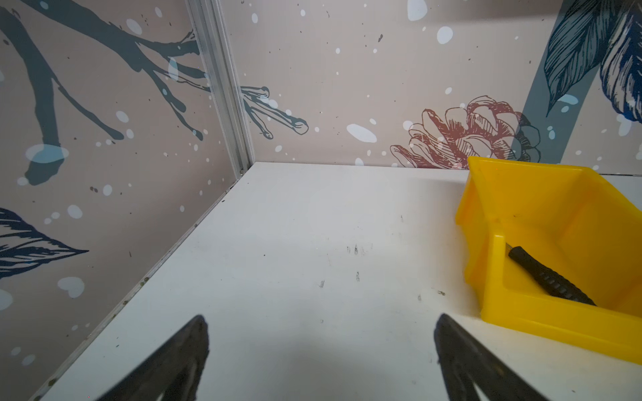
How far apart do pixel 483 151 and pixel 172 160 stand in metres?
0.562

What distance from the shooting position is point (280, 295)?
23.6 cm

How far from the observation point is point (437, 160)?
46.3 cm

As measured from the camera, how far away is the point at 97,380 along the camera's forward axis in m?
0.185

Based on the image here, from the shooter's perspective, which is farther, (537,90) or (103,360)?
(537,90)

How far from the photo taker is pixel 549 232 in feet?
0.903

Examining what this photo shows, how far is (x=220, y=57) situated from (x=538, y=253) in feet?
1.824

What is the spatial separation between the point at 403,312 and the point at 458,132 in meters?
0.360

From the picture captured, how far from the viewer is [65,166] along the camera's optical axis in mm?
236

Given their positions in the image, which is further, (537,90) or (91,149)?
(537,90)

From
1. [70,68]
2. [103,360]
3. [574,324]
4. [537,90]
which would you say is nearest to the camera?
[574,324]

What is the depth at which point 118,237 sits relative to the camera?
29.0cm

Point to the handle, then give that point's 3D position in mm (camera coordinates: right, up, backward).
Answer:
[549,275], at (220, -72, -214)

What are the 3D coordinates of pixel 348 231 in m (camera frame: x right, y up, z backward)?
(0.040, -0.046, -0.307)

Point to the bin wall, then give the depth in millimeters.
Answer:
(486, 274), 186 millimeters

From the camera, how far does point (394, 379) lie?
173mm

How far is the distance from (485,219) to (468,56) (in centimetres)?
31.2

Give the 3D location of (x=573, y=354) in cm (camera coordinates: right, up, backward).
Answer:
(20.2, -11.8, -17.8)

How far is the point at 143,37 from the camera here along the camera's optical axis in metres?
0.306
